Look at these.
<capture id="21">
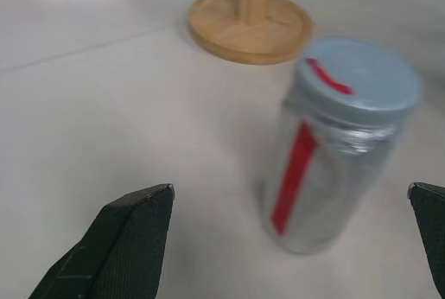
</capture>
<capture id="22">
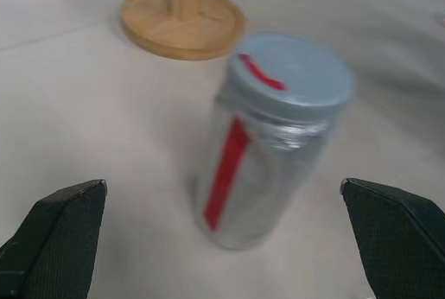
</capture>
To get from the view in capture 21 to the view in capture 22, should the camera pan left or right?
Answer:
Right
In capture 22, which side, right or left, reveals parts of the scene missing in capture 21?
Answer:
Right
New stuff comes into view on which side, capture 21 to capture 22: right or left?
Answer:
Right
